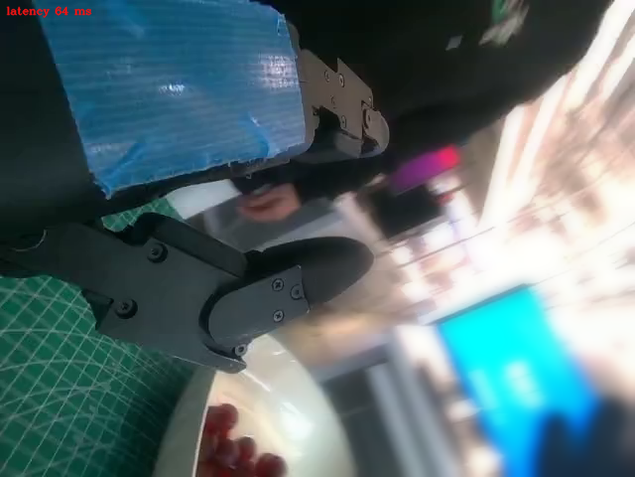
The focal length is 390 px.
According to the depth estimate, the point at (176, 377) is 308 mm from the camera.
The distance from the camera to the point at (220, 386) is 337 mm.
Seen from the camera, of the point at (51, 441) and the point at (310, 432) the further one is the point at (310, 432).
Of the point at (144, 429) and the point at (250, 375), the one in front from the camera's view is the point at (144, 429).
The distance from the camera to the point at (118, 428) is 240 mm.
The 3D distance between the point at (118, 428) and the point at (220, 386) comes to 105 mm.
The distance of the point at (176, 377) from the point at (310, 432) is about 176 mm.
